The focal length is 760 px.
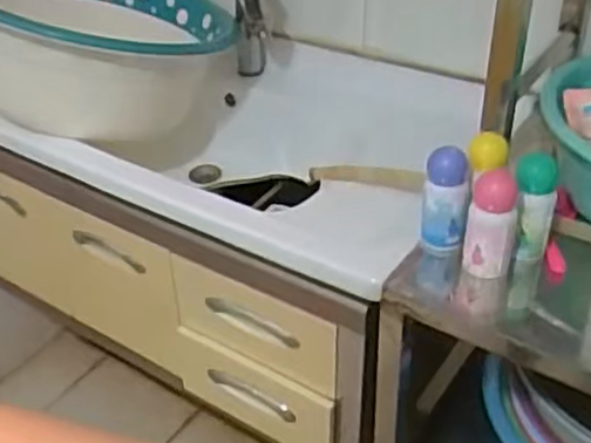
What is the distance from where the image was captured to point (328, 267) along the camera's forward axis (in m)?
0.954

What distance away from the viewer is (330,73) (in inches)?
53.75

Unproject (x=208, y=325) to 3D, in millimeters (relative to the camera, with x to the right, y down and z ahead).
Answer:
(-137, 163, 1191)

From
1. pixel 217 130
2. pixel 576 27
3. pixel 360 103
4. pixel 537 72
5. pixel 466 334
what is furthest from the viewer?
pixel 217 130

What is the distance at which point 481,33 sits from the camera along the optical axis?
4.509 ft

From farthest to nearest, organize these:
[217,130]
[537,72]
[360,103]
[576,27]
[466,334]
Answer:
[217,130] → [360,103] → [576,27] → [537,72] → [466,334]

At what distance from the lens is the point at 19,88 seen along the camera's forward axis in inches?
49.67

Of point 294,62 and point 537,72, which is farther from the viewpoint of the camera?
point 294,62

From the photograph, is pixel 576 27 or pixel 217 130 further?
pixel 217 130

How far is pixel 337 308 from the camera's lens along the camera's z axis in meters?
1.015

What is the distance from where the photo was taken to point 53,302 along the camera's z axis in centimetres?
145.4

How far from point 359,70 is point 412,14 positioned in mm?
181

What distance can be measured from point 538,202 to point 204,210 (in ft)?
1.414

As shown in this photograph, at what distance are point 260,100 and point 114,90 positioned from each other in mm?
350

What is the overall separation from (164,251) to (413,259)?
0.423 m

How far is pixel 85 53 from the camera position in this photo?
1.060 metres

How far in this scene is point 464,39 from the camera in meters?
1.409

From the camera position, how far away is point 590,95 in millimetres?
851

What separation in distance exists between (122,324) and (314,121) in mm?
491

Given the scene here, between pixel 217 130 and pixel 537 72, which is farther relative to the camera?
pixel 217 130

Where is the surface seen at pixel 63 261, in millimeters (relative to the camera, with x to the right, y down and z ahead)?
(-419, 73, 1355)

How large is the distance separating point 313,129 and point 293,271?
426 millimetres

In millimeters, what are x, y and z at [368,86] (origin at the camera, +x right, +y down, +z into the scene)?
(125, -233, 1333)
